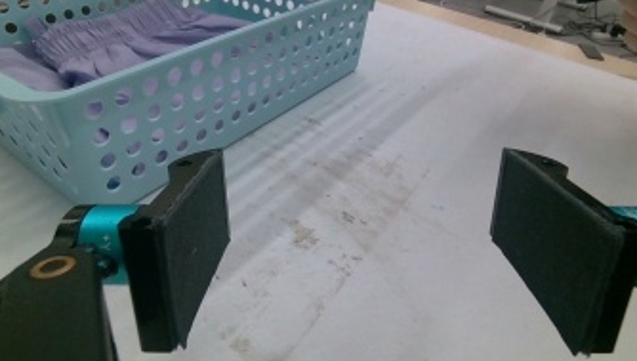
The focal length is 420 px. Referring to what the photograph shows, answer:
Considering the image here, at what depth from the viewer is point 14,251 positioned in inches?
8.42

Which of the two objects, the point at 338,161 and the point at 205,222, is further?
the point at 338,161

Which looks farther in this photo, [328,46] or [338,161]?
[328,46]

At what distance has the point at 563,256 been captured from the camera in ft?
0.272

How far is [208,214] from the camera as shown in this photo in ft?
0.311

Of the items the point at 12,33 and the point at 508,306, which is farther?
the point at 12,33

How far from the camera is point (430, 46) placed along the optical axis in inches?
18.55

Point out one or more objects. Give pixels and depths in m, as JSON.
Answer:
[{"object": "basket", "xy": [206, 86], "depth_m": 0.244}]

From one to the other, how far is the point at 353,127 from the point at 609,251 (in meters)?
0.264

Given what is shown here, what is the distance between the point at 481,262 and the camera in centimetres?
23.3

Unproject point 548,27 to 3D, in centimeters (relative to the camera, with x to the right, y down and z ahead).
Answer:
(142.7, -94.8, 251.4)

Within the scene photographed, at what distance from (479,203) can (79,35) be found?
0.336m

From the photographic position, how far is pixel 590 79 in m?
0.445

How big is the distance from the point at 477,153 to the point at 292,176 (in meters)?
0.146

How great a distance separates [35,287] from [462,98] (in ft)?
1.235

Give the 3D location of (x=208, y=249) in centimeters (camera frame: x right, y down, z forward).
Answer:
(-2.5, 1.6, 9.5)

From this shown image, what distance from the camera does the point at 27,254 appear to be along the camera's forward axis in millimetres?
212

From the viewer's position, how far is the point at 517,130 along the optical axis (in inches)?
13.64
